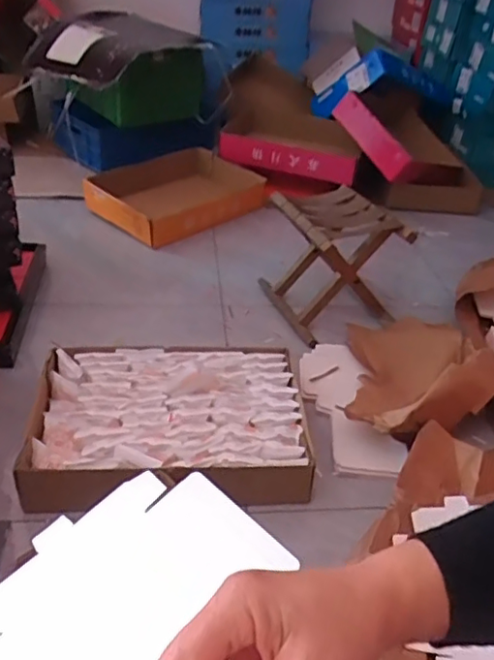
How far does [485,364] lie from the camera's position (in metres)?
1.20

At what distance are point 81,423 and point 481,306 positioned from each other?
1.00 m

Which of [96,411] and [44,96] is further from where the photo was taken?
[44,96]

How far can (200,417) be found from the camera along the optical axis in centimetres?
103.0

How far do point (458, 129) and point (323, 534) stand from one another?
6.070 ft

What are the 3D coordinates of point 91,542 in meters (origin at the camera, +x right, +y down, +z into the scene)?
(-0.126, 0.171, 0.481)

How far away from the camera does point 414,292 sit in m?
1.57

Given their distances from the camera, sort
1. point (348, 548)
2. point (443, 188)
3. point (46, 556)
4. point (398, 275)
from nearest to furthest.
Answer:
point (46, 556), point (348, 548), point (398, 275), point (443, 188)

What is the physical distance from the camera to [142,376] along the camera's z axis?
110.0cm

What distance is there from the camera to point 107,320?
1394 millimetres

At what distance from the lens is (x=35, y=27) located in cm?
239.2

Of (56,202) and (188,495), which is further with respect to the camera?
(56,202)

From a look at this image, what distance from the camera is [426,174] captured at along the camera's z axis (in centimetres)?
194.1

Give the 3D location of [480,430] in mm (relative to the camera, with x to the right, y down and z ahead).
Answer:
(447, 192, 1136)

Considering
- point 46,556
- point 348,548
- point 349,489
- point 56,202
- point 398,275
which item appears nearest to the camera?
point 46,556

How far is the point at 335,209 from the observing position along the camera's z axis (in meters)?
1.44

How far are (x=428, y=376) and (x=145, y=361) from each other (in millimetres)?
606

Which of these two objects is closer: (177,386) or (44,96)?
(177,386)

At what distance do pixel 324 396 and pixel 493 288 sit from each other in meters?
0.57

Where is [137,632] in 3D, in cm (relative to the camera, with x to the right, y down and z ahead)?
(-7.8, 21.4, 42.2)

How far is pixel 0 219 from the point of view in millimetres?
1165

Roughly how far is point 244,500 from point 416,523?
285 mm

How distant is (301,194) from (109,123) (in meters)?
0.72
